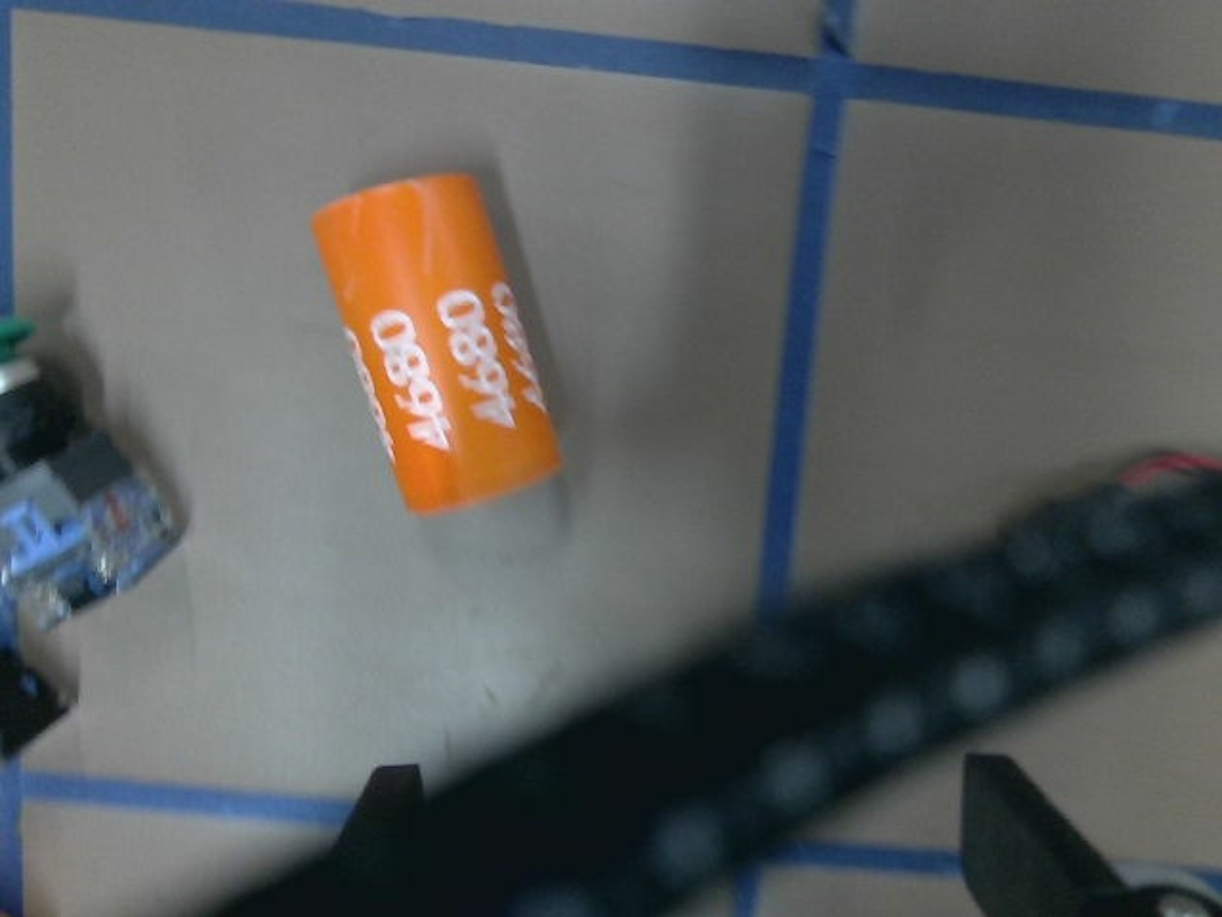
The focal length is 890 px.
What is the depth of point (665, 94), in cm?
25.6
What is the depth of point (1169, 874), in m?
0.299
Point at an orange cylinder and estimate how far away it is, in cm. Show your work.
Position in the image: (413, 266)
Endpoints: (389, 184), (485, 499)
Size in the image = √((485 − 389)² + (499 − 184)²) = 329 px
Actual size ≈ 8.3 cm
Distance = focal length × actual size / size in the image = 890 × 8.3 / 329 = 22.5 cm
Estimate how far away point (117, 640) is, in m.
0.281
